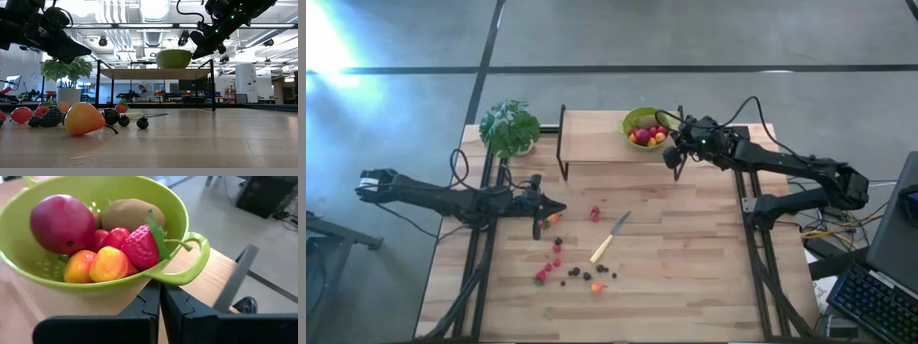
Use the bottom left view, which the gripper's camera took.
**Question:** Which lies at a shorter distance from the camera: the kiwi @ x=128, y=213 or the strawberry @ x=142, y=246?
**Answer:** Should be the strawberry.

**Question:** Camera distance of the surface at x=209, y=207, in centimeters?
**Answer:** Its depth is about 216.9 centimeters.

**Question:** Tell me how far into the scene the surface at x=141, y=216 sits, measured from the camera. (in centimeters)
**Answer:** The camera is 15.5 centimeters from the surface at x=141, y=216.

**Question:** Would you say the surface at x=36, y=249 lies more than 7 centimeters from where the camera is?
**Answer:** Yep.

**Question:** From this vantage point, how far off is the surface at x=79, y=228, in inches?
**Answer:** The camera is 5.2 inches from the surface at x=79, y=228.

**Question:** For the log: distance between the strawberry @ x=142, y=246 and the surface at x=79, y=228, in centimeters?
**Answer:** Around 6.0 centimeters.

